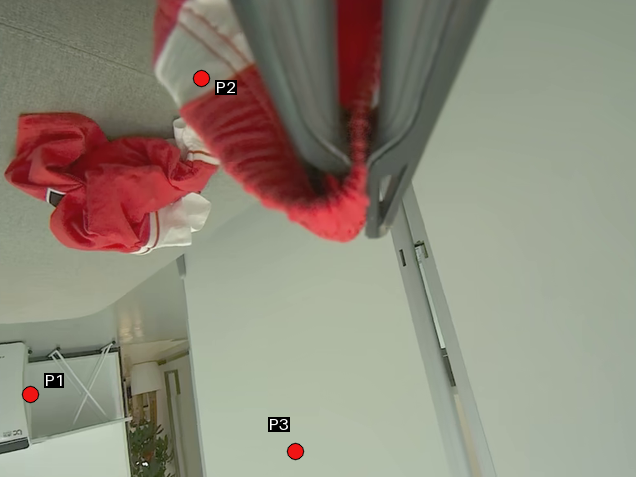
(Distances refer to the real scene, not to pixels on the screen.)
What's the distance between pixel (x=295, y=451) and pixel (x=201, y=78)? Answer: Around 3.5 ft.
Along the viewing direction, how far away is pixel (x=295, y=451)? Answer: Around 3.2 ft.
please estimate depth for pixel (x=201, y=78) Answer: Around 0.3 ft.
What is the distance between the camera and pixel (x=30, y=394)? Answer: Around 11.0 ft.
